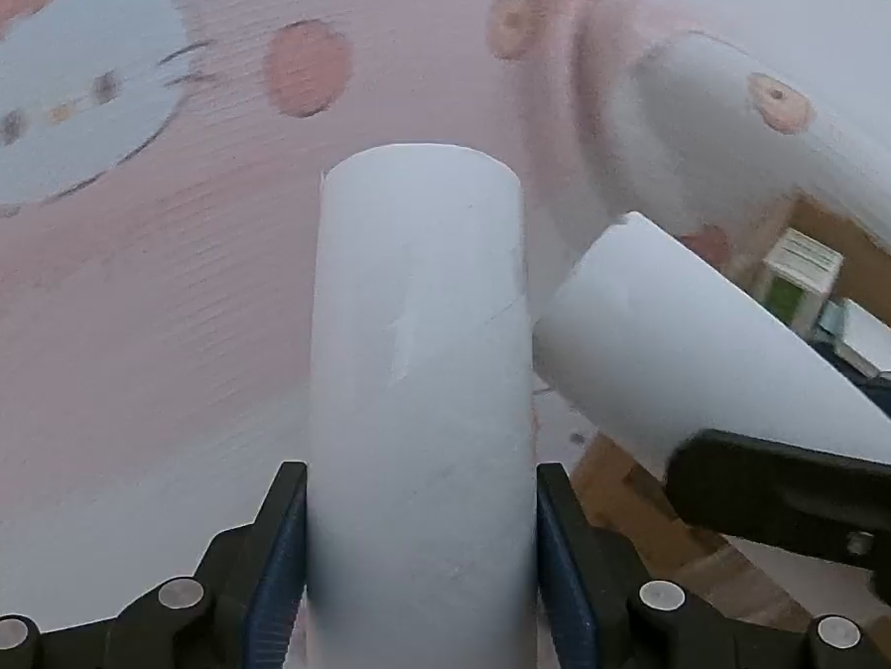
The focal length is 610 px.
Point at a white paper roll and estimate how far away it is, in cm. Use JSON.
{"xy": [423, 475], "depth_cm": 9.7}
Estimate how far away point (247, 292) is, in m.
0.356
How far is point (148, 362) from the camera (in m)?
0.318
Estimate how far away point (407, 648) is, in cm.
9.0
